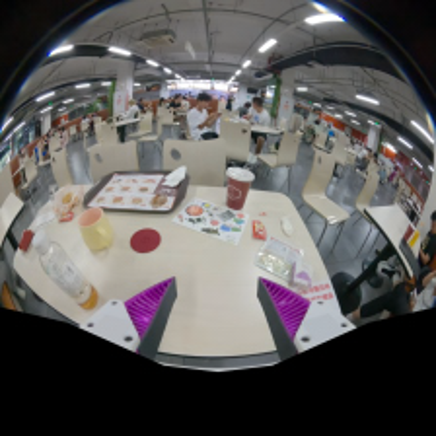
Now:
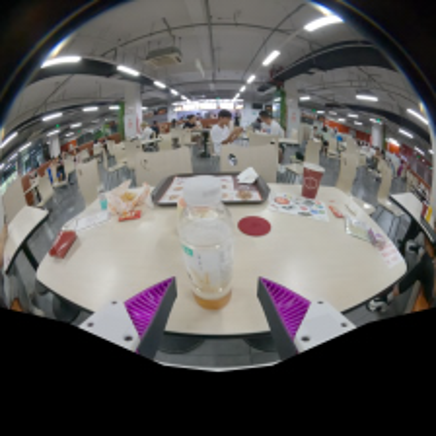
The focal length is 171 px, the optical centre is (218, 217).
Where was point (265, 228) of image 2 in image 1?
[153, 245]
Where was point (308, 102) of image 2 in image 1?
[305, 93]
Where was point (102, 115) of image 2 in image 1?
[94, 90]
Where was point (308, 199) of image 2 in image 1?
[230, 210]
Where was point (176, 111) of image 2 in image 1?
[169, 89]
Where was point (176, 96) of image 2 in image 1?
[170, 74]
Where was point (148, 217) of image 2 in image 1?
[77, 219]
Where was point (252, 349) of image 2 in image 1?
hidden
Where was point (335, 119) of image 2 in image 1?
[332, 114]
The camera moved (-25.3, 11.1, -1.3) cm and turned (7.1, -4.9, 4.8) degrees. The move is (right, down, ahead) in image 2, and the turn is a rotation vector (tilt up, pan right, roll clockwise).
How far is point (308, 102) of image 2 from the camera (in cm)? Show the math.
Match in image 1: (305, 93)
Lens distortion: too large to triangulate
Depth ≈ 525.0 cm
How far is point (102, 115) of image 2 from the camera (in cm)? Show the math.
Match in image 1: (94, 90)
Lens distortion: too large to triangulate
Depth ≈ 521.3 cm
